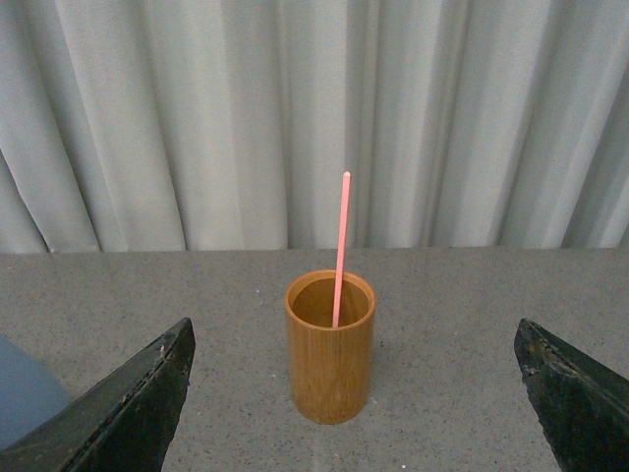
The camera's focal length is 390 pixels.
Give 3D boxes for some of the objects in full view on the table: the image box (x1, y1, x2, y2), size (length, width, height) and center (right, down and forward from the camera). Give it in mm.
1. brown cup: [285, 269, 376, 424], [76, 74, 128], [14, 110, 371] mm

